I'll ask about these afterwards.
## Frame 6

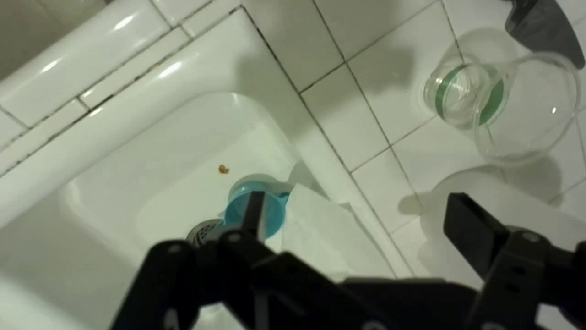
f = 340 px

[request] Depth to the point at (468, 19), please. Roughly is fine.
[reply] Maybe 349 mm.
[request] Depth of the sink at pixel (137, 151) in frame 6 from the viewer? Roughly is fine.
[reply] Roughly 489 mm from the viewpoint.
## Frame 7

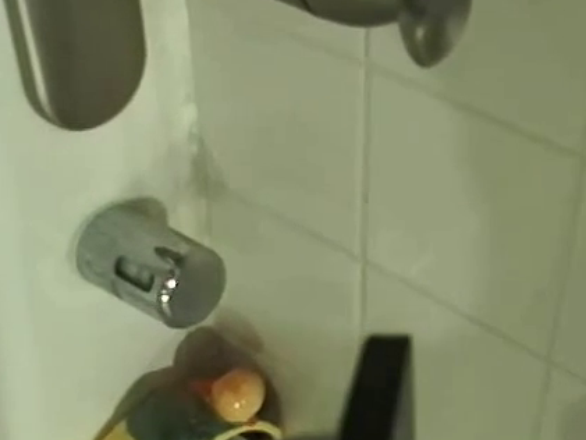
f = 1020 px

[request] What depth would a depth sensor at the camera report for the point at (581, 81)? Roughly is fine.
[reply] Roughly 372 mm from the viewpoint.
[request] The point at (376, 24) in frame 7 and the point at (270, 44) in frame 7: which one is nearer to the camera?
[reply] The point at (376, 24) in frame 7 is nearer the lens.
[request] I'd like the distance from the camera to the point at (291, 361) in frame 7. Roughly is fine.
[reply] Close to 596 mm.
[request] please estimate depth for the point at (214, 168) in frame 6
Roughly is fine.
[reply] Its depth is about 525 mm.
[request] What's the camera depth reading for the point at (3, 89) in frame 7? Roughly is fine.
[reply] Roughly 470 mm.
